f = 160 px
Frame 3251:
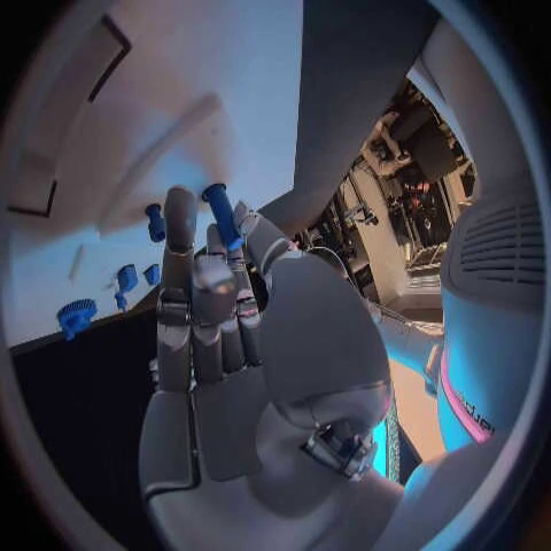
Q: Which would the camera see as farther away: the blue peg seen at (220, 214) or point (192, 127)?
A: blue peg seen at (220, 214)
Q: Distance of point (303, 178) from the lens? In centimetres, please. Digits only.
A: 20.3
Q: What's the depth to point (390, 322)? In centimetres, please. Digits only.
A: 37.8
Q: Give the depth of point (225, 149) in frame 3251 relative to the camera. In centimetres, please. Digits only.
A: 9.1
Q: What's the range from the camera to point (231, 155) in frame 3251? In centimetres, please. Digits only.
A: 10.0
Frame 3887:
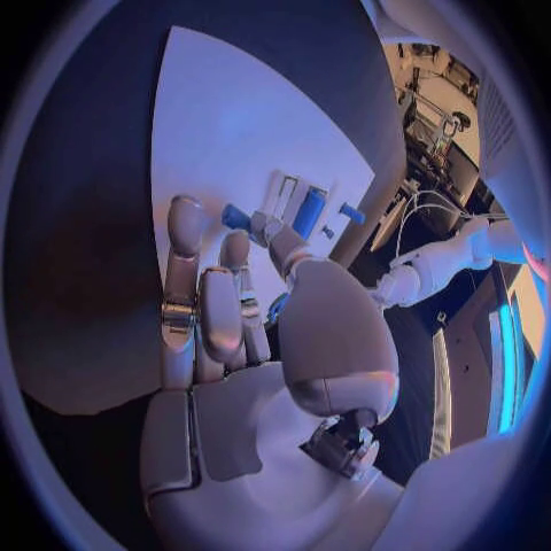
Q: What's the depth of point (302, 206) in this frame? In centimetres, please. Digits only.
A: 17.3
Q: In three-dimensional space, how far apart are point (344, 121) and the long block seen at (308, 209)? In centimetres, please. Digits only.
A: 10.6
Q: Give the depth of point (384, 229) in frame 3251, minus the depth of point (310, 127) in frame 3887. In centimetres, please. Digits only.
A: 234.9
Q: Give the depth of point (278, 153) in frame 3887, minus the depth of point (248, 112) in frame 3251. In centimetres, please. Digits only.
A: 5.6
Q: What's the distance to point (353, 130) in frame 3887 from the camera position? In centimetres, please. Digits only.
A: 16.1
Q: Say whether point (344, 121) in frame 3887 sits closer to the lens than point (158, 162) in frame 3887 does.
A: no
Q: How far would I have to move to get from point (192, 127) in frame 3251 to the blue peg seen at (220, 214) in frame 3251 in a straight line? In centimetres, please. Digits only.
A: 5.3
